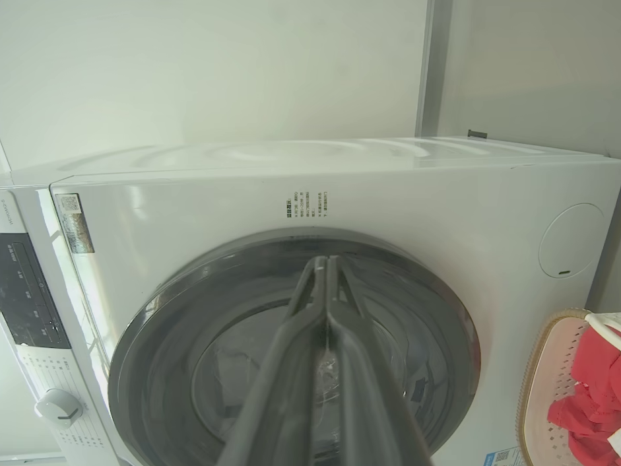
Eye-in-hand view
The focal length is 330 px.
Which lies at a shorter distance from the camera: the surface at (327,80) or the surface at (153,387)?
surface at (153,387)
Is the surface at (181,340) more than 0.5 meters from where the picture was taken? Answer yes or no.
No.
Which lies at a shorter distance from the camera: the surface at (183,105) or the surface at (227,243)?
surface at (227,243)
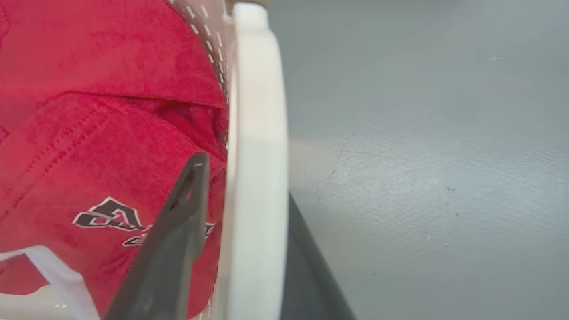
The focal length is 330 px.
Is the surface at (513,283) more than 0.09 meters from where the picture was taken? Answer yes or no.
Yes.
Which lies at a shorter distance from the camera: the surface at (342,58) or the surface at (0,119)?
surface at (0,119)
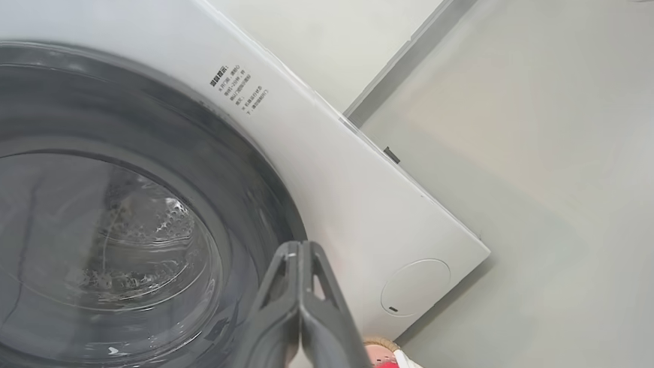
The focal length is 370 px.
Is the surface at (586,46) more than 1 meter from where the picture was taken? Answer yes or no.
No.
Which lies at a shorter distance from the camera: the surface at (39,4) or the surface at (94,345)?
surface at (39,4)
